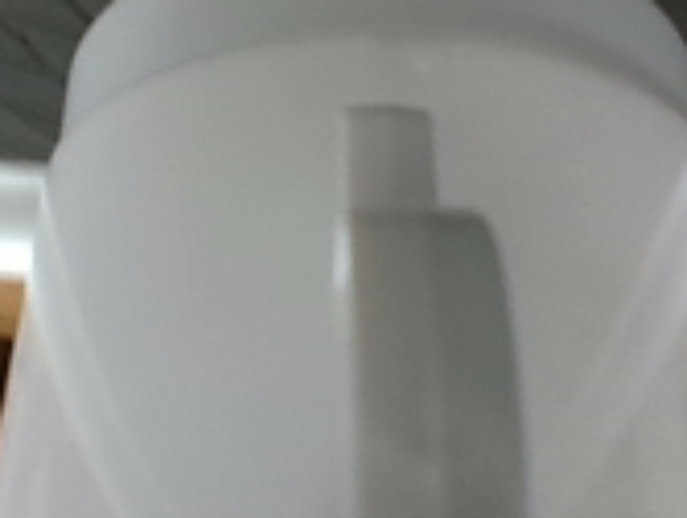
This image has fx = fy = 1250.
1. If I'm looking through this camera, how far away is the spot at pixel [30, 55]?
14.8 cm
2. I want to know how far the spot at pixel [224, 462] is from the camera.
9.6 cm
3. Need to know how much deeper the spot at pixel [6, 121] is than the spot at pixel [71, 22].
2.1 cm
4. If you measured straight from the spot at pixel [71, 22] to the spot at pixel [30, 55] with a ruler, what would you get?
1.0 cm
5. How far is it from the spot at pixel [224, 462] over to the spot at pixel [6, 121]?
8.3 cm
